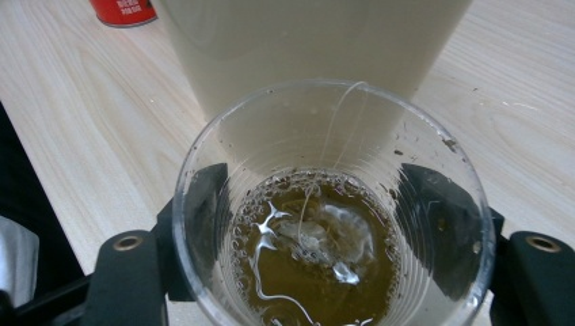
- Along the viewing direction, how far away is the surface at (525,298) in inches? Just the number.
= 2.2
- Is the surface at (160,40) less than 6 inches from the camera?
= No.
- Tell me the distance from the viewpoint to the surface at (45,160). Give it in inches. Just the number.
= 7.5
- How far from the camera would you say the surface at (437,117) is in inches? Just the number.
= 8.2
- Please tell me the depth of the surface at (122,91) as seen from the camera. Give it in inches. Just the number.
= 8.8
- Please tell me the depth of the surface at (15,59) as seen from the camera. Give it in inches. Just the number.
= 9.7
- Range to the surface at (442,106) in inches? Just the number.
= 8.4
